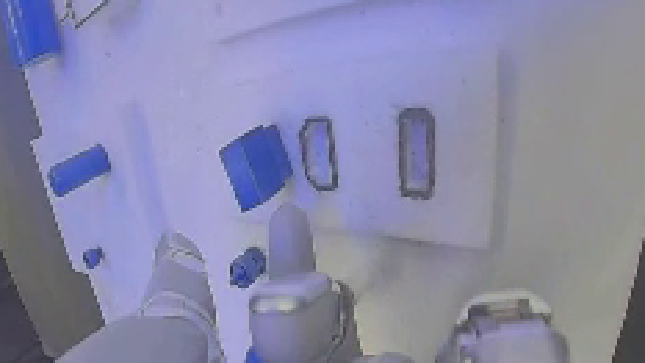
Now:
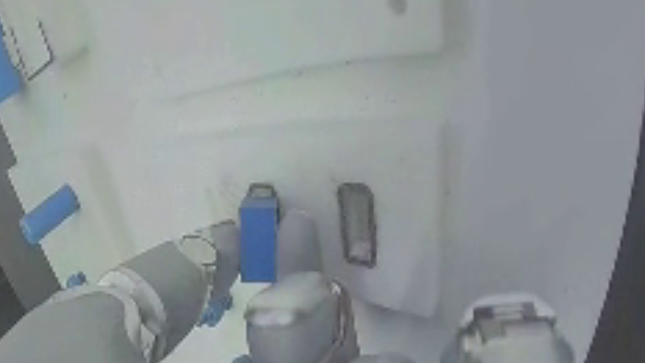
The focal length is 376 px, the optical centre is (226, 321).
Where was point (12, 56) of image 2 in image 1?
[58, 8]
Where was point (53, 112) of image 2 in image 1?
[93, 70]
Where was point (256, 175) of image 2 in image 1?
[312, 110]
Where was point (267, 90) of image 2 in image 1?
[328, 27]
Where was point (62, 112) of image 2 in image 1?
[102, 69]
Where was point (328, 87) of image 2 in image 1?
[389, 22]
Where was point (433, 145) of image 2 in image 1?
[490, 68]
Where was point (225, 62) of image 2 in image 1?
out of view
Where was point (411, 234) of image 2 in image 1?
[468, 159]
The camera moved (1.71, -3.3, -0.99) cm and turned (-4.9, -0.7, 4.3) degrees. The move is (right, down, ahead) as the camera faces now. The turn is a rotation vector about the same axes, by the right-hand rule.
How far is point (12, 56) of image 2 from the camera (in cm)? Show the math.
In image 1: (58, 8)
Lens distortion: too large to triangulate
Estimated depth ≈ 18.9 cm
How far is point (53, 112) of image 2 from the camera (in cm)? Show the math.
In image 1: (93, 70)
Lens distortion: too large to triangulate
Estimated depth ≈ 21.2 cm
